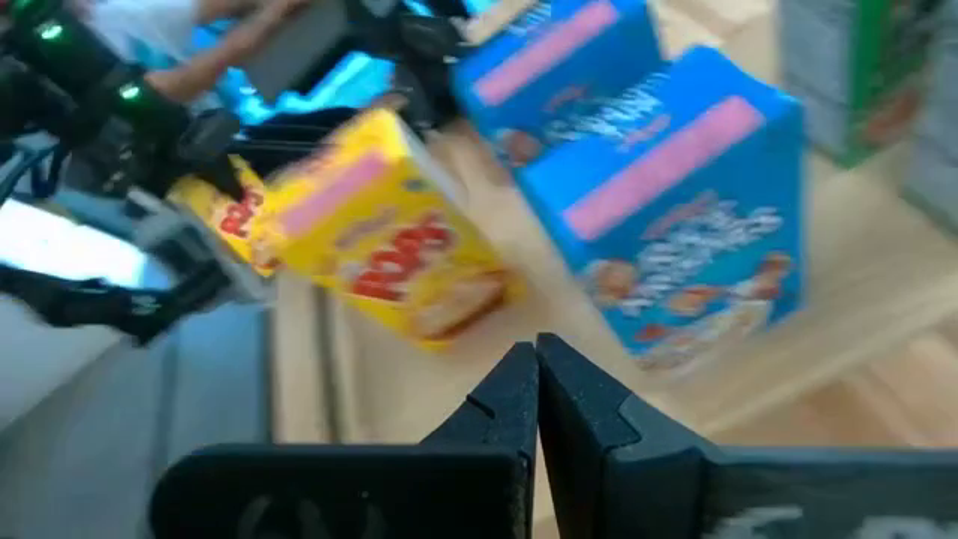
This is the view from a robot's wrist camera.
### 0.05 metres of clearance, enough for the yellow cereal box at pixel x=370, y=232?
no

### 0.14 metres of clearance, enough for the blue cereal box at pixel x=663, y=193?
yes

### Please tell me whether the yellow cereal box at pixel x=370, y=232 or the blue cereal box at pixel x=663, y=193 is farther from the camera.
the yellow cereal box

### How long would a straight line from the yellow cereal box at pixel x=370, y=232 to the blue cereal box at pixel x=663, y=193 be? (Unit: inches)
5.3 inches

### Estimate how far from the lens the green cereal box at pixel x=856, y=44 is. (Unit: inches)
6.9 inches

